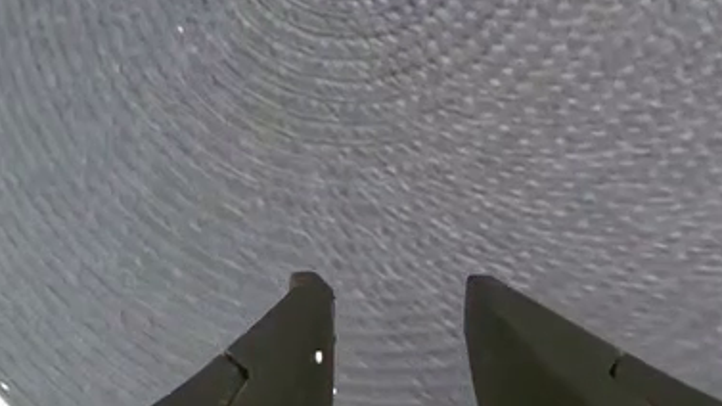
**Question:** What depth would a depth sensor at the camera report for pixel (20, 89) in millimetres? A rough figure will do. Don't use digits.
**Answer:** one hundred ninety-one millimetres

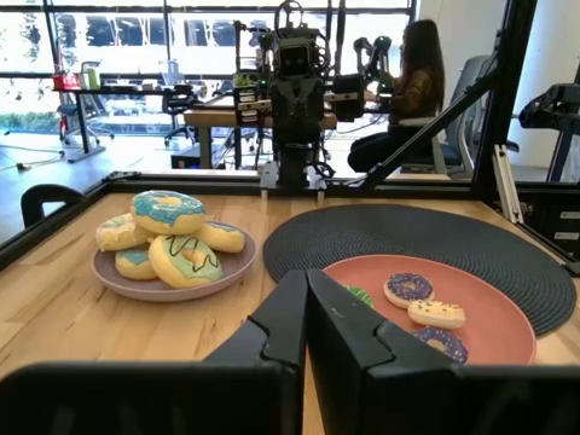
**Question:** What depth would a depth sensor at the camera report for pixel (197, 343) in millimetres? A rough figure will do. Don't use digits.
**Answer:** three hundred fifty-four millimetres

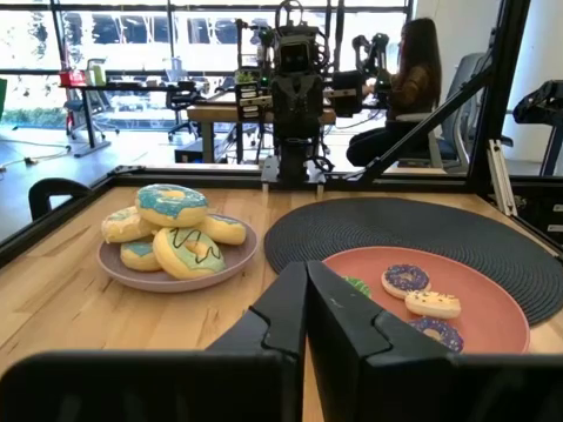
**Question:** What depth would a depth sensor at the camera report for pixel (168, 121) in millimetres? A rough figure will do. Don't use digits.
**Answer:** four thousand three hundred sixty millimetres

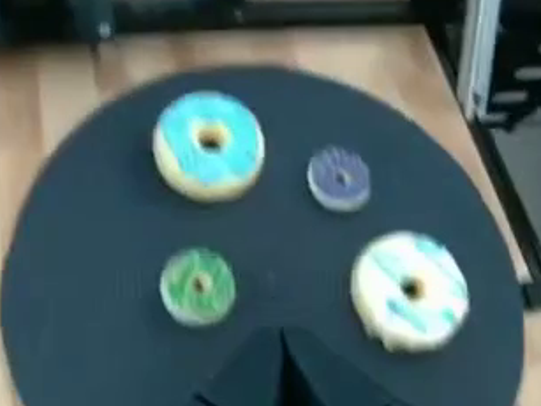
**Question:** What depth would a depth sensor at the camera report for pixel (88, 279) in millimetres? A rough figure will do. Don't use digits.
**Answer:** three hundred eighty-one millimetres

